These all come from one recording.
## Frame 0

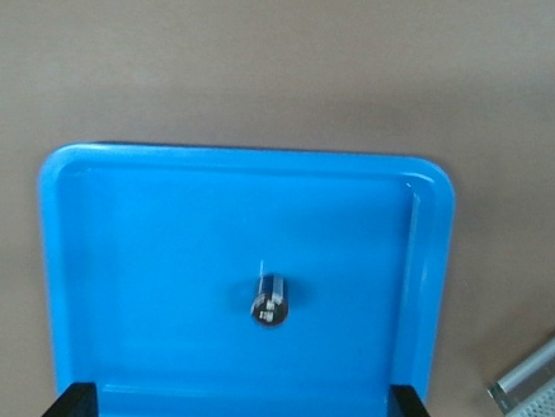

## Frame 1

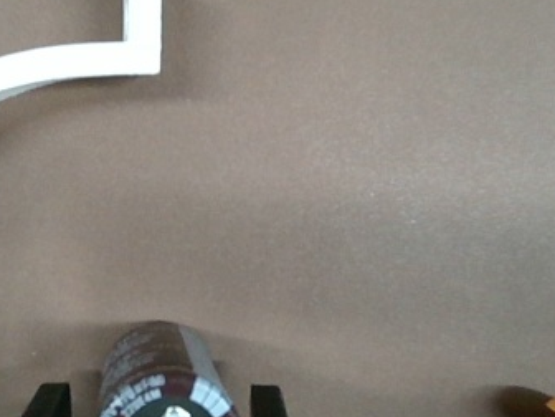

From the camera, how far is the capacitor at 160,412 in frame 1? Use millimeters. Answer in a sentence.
It's 120 millimeters away.

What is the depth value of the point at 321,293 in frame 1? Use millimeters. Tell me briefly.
About 177 millimeters from the camera.

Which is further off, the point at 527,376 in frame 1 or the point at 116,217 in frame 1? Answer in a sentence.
The point at 527,376 in frame 1 is more distant.

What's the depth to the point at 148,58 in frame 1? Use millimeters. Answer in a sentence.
It's about 137 millimeters away.

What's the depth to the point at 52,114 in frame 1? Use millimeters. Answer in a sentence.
The camera is 157 millimeters from the point at 52,114 in frame 1.

